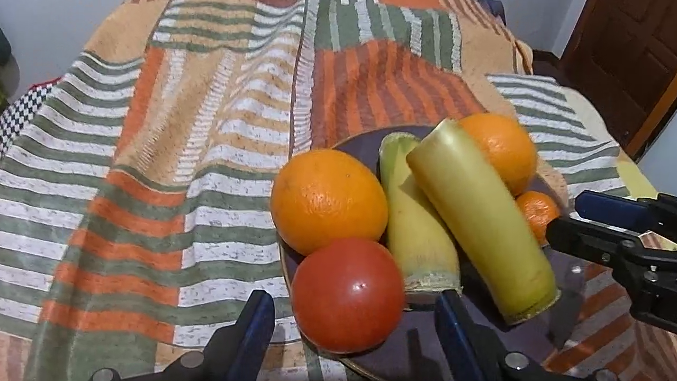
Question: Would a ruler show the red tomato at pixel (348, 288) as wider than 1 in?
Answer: Yes

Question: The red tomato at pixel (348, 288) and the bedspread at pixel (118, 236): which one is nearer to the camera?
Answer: red tomato

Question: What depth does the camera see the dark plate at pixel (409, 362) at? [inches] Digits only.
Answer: 5.8

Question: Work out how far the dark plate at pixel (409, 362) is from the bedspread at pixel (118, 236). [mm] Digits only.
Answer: 191

